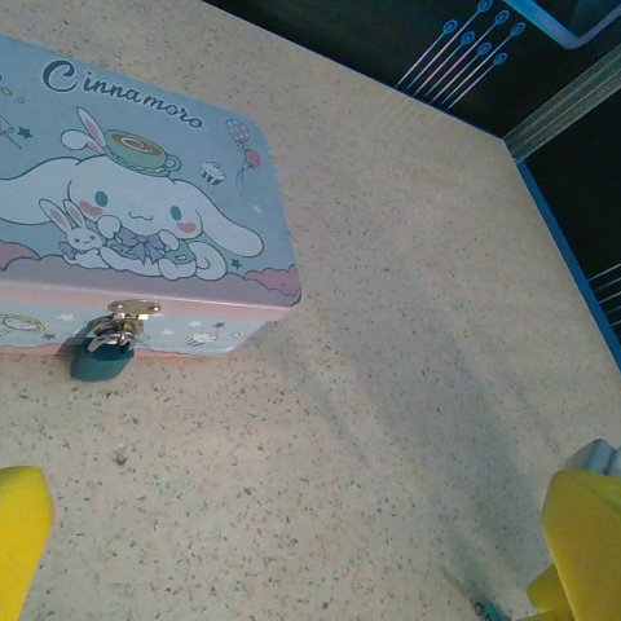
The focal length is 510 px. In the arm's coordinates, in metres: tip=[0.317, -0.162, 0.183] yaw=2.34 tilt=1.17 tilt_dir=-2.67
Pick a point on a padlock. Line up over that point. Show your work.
Padlock: pixel (101, 361)
Spot straight below the gripper: (62, 580)
Offset right in the image ≈ -0.012 m (measured parallel to the ground, though from here the point appears right of the landing spot)
Offset up in the image ≈ 0.088 m
Image right, in the arm's axes = (cos(yaw), sin(yaw)) = (cos(2.34), sin(2.34)) = (-0.696, 0.718)
Image up, in the arm's axes = (-sin(yaw), cos(yaw)) = (-0.718, -0.696)
Move = offset right · image right + offset up · image up = -0.012 · (-0.696, 0.718) + 0.088 · (-0.718, -0.696) = (-0.055, -0.070) m
New position = tip + move = (0.317, -0.162) + (-0.055, -0.070) = (0.262, -0.232) m
Length of the move = √((-0.055)² + (-0.070)²) = 0.089 m
Already lined up (within 0.02 m)? 0.089 ≥ 0.02, so no
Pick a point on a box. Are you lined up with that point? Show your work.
Box: pixel (70, 144)
Spot straight below the gripper: (62, 580)
Offset right in the image ≈ -0.058 m
Offset up in the image ≈ 0.160 m
Image right, in the arm's axes = (cos(yaw), sin(yaw)) = (cos(2.34), sin(2.34)) = (-0.696, 0.718)
Image up, in the arm's axes = (-sin(yaw), cos(yaw)) = (-0.718, -0.696)
Move = offset right · image right + offset up · image up = -0.058 · (-0.696, 0.718) + 0.160 · (-0.718, -0.696) = (-0.075, -0.153) m
New position = tip + move = (0.317, -0.162) + (-0.075, -0.153) = (0.242, -0.315) m
Length of the move = √((-0.075)² + (-0.153)²) = 0.170 m
Lined up (within 0.02 m)? 0.170 ≥ 0.02, so no
